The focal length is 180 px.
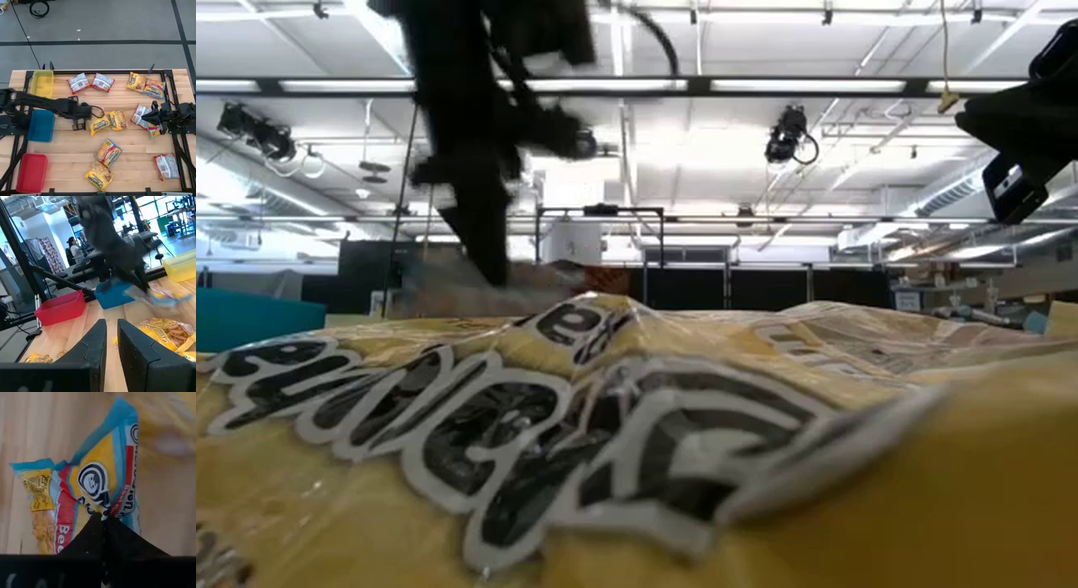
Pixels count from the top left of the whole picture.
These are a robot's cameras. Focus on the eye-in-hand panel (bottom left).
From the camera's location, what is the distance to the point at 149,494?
0.173 meters

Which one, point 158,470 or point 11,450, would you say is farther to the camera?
point 11,450

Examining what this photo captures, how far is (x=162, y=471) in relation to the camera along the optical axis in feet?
0.551

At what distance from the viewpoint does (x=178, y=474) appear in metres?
0.165

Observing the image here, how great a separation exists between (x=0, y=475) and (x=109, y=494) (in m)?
0.173

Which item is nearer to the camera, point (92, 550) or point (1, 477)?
point (92, 550)

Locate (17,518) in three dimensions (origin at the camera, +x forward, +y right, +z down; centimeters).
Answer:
(21.4, -10.0, 3.5)

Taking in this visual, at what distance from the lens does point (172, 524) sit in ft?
0.560

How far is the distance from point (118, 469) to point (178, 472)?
9.1 cm

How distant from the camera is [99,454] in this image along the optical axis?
0.102m

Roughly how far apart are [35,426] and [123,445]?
137 millimetres

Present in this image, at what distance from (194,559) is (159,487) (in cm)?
14.1

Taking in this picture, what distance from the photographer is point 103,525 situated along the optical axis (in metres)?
0.087

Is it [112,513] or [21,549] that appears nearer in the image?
[112,513]

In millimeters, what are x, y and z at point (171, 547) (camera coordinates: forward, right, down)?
(173, 71, 56)

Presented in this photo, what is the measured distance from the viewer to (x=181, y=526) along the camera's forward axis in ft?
0.555

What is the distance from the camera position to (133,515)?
0.349ft
